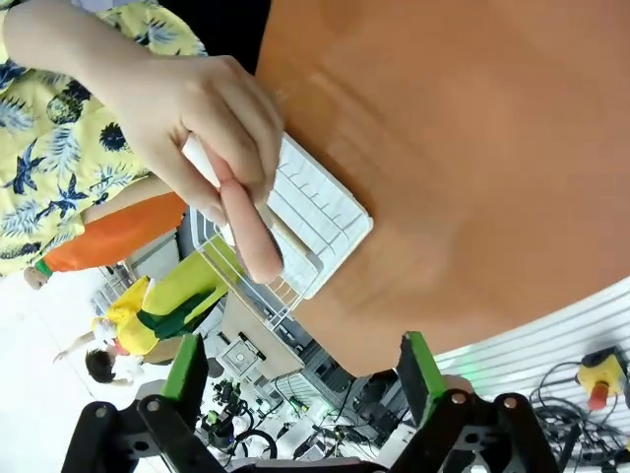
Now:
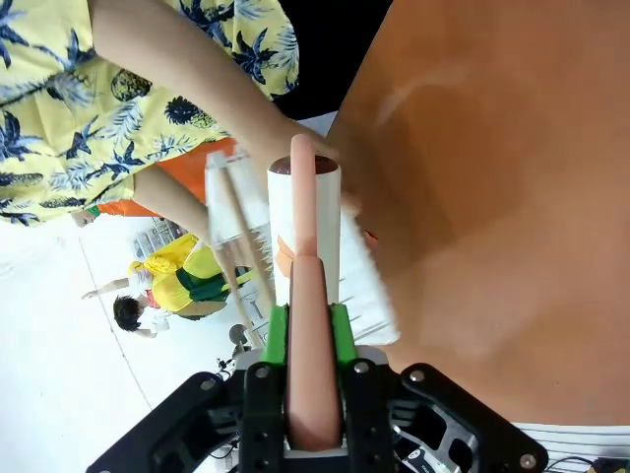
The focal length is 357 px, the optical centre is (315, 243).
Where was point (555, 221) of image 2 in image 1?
[452, 127]
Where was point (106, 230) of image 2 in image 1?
[61, 289]
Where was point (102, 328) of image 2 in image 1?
[80, 392]
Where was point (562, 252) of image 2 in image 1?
[467, 153]
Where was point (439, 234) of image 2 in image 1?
[361, 179]
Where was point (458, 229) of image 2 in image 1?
[375, 168]
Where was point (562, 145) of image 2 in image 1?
[437, 61]
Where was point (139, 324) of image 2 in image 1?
[114, 375]
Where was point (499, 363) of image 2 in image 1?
[450, 283]
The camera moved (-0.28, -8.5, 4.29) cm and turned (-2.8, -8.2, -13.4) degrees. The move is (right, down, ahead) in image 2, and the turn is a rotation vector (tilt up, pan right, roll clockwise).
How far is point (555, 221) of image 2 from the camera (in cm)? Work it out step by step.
In image 1: (452, 127)
Lens distortion: too large to triangulate
Depth by eye ≈ 31.0 cm
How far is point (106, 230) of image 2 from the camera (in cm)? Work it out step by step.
In image 1: (61, 289)
Lens distortion: too large to triangulate
Depth by eye ≈ 439.1 cm
